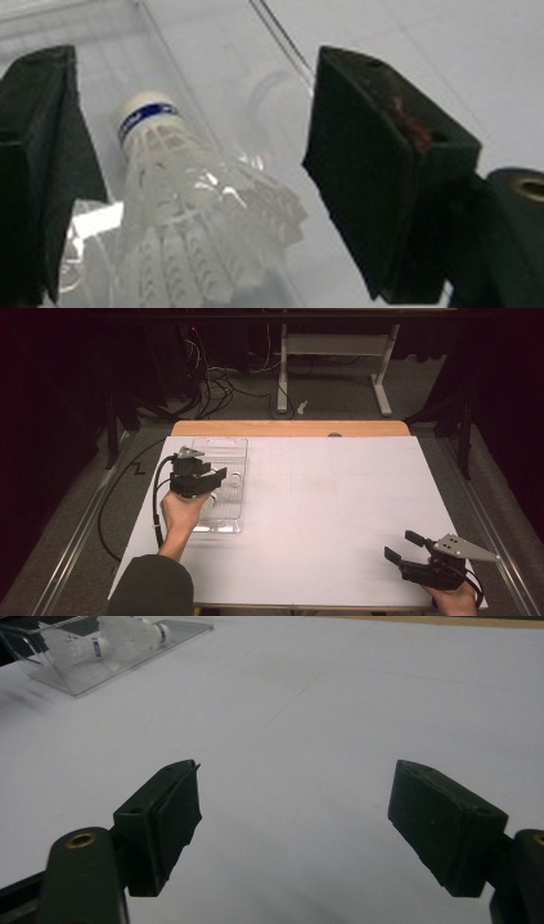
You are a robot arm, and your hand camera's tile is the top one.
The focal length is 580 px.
Does the surface at (x=100, y=62) lie beyond 10 cm of the camera?
=> yes
Does the surface at (x=285, y=282) lie beyond 40 cm of the camera?
=> no
Does the surface at (x=464, y=199) lie beyond 4 cm of the camera?
=> yes
